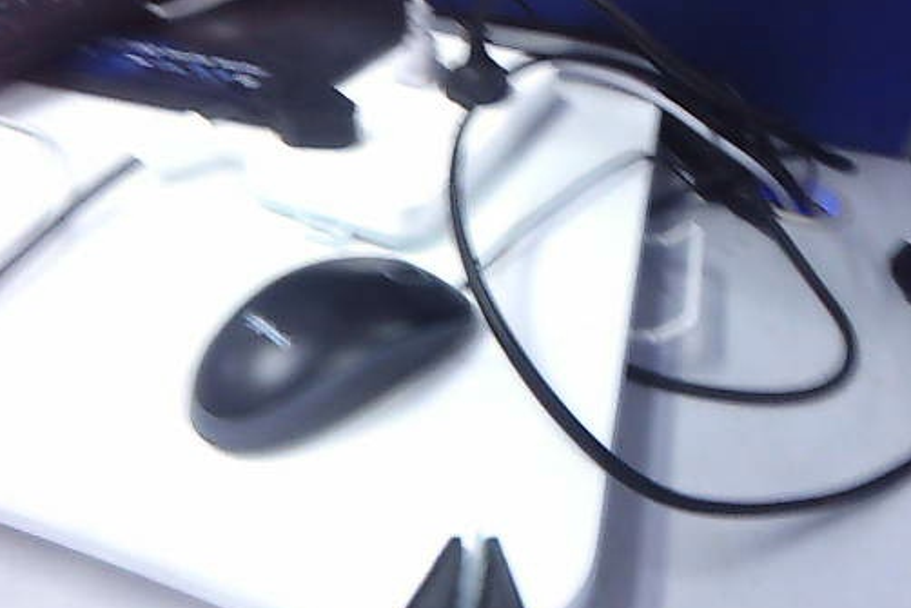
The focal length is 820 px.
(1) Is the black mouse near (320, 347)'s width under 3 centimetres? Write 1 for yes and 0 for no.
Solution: 0
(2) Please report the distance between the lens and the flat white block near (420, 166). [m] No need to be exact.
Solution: 0.39 metres.
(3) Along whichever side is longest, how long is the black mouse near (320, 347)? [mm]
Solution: 99 millimetres.
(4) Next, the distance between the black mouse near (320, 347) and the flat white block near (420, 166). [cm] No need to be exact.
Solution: 13 centimetres.
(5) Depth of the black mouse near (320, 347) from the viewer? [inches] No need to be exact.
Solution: 11 inches.
